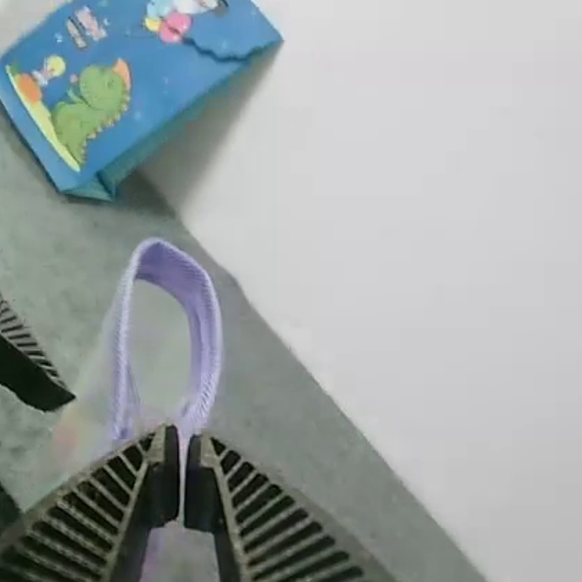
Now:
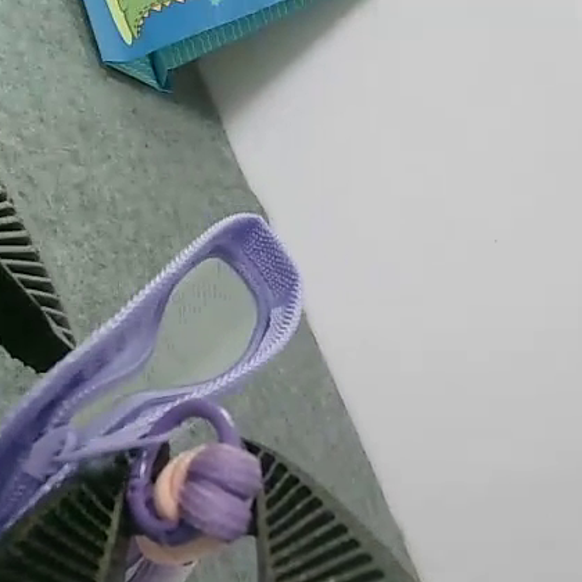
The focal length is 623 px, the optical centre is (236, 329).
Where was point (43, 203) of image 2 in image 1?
[41, 313]
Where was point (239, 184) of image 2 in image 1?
[203, 259]
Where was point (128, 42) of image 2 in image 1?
[77, 170]
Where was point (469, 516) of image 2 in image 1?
[494, 486]
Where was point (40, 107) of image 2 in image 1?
[17, 239]
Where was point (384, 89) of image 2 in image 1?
[300, 145]
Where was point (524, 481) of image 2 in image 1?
[530, 437]
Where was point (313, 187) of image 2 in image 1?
[268, 242]
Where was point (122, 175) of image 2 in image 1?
[100, 276]
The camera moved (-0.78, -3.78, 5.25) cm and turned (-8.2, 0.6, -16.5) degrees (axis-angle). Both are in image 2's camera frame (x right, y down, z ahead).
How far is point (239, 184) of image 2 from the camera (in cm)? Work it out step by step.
Same point in image 1: (203, 259)
Lens distortion: small
With the camera's turn undone = (203, 259) rotated by (8.2, -0.6, 16.5) degrees = (230, 160)
Disparity in y = 160 - 184 = -24 px
Pixels from centre = 160 - 329 = -169 px
Depth = (focal length * move down - pixels from centre * move ahead) / disparity = (623 * (-3.78) - (-169) * 5.25) / (-24) = (-2354.94 - (-887.25)) / (-24) = -1467.69 / (-24) = 61.2 cm
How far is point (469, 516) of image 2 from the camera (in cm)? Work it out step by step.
Same point in image 1: (494, 486)
Lens distortion: small
With the camera's turn undone = (494, 486) rotated by (8.2, -0.6, 16.5) degrees = (438, 457)
Disparity in y = 457 - 516 = -59 px
Pixels from centre = 457 - 329 = 128 px
Depth = (focal length * move down - pixels from centre * move ahead) / disparity = (623 * (-3.78) - 128 * 5.25) / (-59) = (-2354.94 - 672) / (-59) = -3026.94 / (-59) = 51.3 cm
